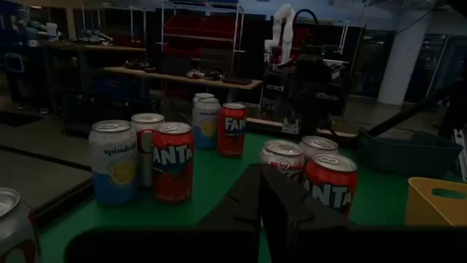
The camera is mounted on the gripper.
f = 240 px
The real-world width of the red can located at (x=232, y=120) is close to 6.4 cm.
The camera depth at the silver can located at (x=147, y=121) is 38.7 cm.
The vector from the red can located at (x=232, y=120) to the silver can located at (x=147, y=121) has a length of 21.1 cm.
